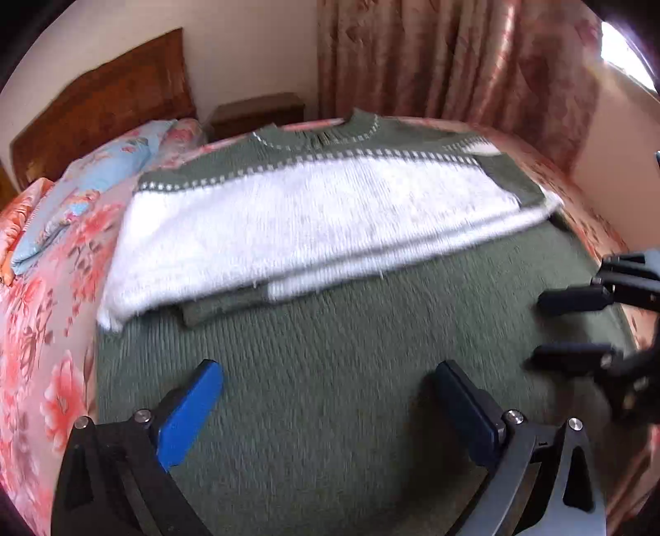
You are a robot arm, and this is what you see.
Please tell me the depth of point x=201, y=417 as seen from the camera. (Unit: centimetres) Digits only. Answer: 8.8
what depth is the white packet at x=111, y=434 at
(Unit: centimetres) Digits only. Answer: can't see any white packet
From the camera, how far is point x=275, y=147 in centimetres? Digits only. Answer: 22.6
What depth does the camera see the green-and-white sweater at x=330, y=330 at in centimetres? Digits only. Answer: 12.5
